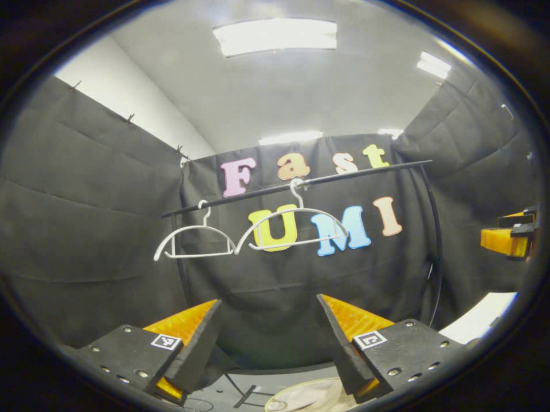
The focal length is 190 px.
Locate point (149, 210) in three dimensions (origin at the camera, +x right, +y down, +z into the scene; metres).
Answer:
(-0.792, 0.030, 0.969)

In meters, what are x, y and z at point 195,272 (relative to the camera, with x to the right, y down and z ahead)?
(-0.551, 0.530, 1.112)

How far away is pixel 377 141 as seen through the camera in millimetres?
1217

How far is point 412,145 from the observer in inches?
42.77

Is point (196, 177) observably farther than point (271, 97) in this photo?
No

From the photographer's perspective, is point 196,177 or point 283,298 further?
point 196,177

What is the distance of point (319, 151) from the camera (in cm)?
133.1

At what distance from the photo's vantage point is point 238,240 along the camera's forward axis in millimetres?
1180

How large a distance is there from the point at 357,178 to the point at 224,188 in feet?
3.23

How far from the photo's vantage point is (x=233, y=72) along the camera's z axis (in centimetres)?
154.5

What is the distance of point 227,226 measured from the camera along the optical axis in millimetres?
1244

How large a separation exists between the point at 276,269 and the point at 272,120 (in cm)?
240.5

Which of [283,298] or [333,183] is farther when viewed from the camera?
[333,183]

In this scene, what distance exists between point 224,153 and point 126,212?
1008 millimetres

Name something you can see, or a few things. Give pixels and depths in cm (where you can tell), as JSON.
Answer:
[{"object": "black rail", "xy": [336, 177], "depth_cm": 52.7}, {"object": "hamper", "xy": [310, 396]}]

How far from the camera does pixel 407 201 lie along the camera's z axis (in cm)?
96.9

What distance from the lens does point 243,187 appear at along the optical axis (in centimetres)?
135.8

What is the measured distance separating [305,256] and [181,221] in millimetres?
951
